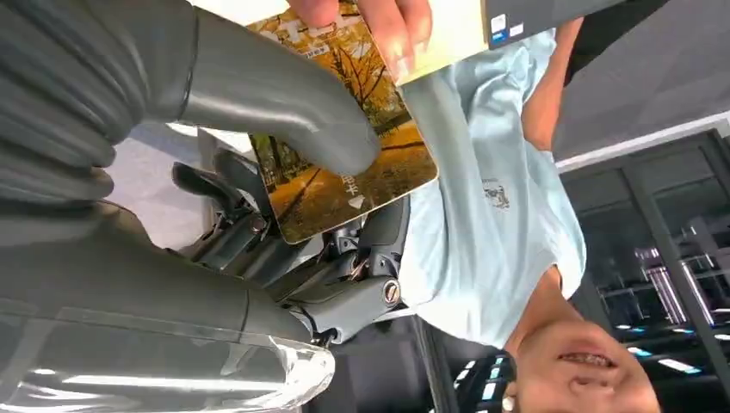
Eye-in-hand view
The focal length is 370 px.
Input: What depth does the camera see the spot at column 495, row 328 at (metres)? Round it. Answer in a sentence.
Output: Relative to the camera, the spot at column 495, row 328 sits at a depth of 0.50 metres.
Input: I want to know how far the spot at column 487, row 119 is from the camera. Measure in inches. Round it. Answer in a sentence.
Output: The distance between the lens and the spot at column 487, row 119 is 23 inches.
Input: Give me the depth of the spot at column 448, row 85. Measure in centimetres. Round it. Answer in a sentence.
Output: The depth of the spot at column 448, row 85 is 55 centimetres.
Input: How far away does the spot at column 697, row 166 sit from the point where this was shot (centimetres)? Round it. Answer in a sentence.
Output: Measured from the camera, the spot at column 697, row 166 is 306 centimetres away.
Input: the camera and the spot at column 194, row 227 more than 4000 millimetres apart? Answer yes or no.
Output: No
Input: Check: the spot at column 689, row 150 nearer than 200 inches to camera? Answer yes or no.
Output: Yes
